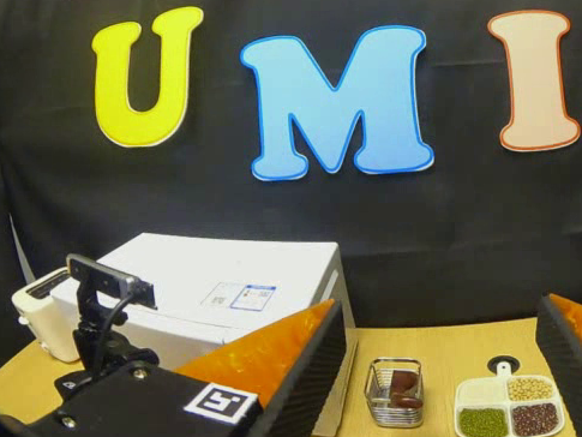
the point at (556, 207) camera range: 0.606 metres
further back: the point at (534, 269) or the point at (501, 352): The point at (534, 269)
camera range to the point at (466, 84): 0.592 metres
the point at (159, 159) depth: 0.794 metres
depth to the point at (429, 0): 0.560 metres
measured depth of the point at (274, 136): 0.718 metres
